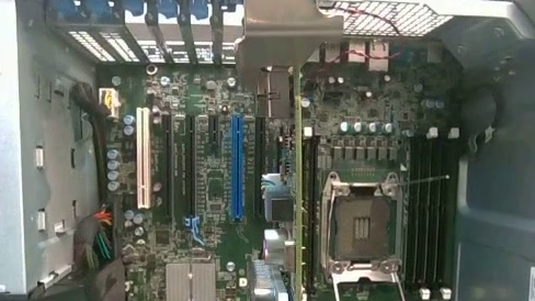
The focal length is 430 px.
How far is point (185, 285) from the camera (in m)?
0.390
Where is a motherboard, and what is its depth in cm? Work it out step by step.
Pixel: (202, 184)
Edges: (118, 230), (452, 209)
Span in pixels = sqrt((452 - 118)^2 + (230 - 209)^2) = 335 px
Real span: about 30.9 cm
Depth = focal length * real span / span in pixels = 430 * 30.9 / 335 = 39.7 cm
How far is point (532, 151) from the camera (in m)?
0.306
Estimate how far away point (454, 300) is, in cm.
40.9
